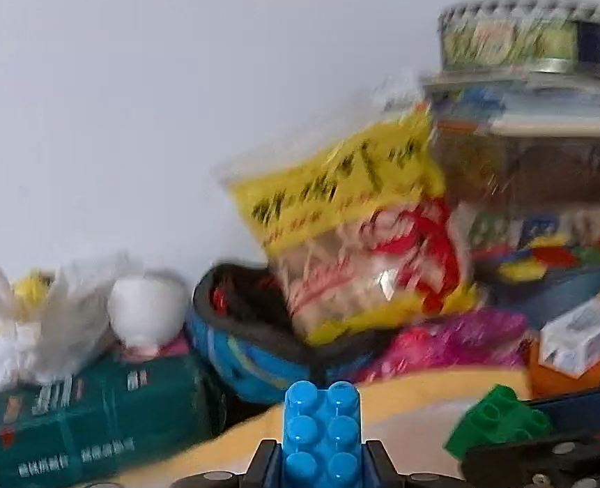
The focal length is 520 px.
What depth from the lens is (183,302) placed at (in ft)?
1.89

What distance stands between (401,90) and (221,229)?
274mm

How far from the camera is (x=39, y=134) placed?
0.55m

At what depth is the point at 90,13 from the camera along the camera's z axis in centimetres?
53.0

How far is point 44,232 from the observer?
22.87 inches

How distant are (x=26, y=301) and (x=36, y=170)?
0.619 ft

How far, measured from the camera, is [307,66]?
1.975ft

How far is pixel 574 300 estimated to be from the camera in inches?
19.79

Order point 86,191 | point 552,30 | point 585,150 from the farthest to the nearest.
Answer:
1. point 86,191
2. point 585,150
3. point 552,30

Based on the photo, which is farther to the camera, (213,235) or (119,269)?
(213,235)

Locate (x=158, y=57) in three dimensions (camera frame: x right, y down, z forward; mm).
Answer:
(-163, -222, 567)

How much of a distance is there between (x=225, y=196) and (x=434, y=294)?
27.6cm

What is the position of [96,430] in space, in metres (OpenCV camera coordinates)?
(-0.203, 0.176, 0.462)

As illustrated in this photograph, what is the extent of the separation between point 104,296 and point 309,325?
22.8 centimetres

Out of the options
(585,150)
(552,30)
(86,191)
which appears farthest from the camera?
(86,191)

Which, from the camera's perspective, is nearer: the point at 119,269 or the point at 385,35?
the point at 119,269

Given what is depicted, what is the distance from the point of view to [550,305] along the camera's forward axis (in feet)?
1.68

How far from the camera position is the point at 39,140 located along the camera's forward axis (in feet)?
1.81

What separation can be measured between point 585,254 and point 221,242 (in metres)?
0.43

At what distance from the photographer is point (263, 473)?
11.3 cm

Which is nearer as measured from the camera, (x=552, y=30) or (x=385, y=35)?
(x=552, y=30)

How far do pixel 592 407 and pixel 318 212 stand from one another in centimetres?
43.9

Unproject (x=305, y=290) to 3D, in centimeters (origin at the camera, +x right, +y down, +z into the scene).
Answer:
(0.6, 5.1, 57.1)
